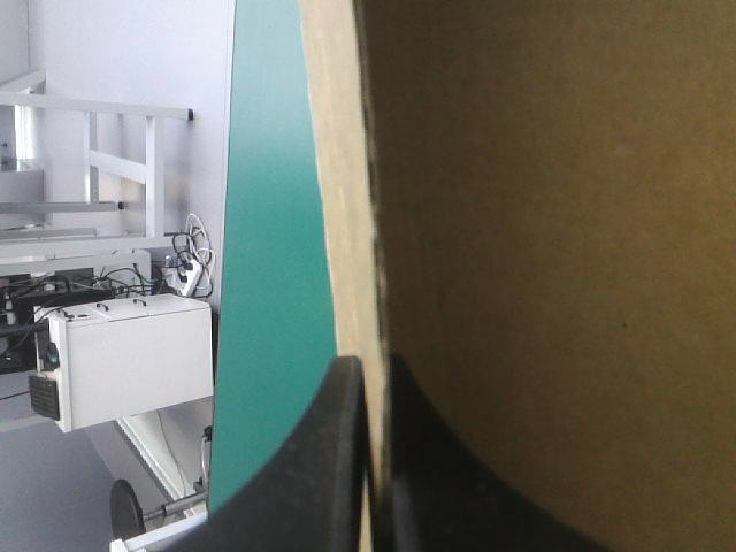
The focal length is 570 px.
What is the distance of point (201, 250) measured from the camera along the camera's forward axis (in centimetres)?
233.3

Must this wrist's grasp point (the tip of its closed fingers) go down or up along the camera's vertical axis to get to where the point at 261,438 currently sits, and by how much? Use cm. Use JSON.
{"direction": "down", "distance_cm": 13.8}

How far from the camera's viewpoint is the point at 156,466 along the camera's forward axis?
286.7cm

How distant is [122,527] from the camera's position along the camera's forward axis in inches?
80.36

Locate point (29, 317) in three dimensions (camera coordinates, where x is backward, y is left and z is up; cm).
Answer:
(-225.4, 131.0, -27.5)

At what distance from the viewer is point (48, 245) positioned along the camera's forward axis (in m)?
2.253

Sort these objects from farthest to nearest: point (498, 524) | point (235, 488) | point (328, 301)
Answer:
point (235, 488), point (328, 301), point (498, 524)

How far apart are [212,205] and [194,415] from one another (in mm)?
982

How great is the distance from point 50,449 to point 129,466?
0.480 metres

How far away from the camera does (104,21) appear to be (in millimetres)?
2860

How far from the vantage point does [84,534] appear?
2.669 meters

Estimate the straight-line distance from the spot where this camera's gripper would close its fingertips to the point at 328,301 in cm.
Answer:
28.4

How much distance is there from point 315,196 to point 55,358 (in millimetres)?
1902

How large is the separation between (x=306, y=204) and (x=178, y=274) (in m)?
2.211

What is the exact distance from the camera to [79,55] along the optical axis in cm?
315.6

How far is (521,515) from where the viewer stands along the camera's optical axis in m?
0.064

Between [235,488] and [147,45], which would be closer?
[235,488]

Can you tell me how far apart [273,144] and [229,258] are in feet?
0.412

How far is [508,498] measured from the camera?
2.69 inches

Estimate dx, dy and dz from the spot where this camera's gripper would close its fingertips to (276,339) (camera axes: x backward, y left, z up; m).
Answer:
(-0.346, 0.073, -0.044)

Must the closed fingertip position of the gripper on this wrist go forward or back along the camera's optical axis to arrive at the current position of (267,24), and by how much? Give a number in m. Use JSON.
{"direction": "forward", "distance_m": 0.303}

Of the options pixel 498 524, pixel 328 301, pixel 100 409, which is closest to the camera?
pixel 498 524

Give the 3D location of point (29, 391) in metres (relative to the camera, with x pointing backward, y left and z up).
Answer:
(-2.238, 1.300, -0.560)

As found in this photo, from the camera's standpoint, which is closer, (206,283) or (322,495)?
(322,495)

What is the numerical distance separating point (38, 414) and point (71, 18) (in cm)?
219.3

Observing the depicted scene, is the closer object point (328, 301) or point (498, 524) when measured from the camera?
point (498, 524)

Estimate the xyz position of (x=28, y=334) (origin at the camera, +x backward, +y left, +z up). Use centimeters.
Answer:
(-210.4, 122.7, -31.6)
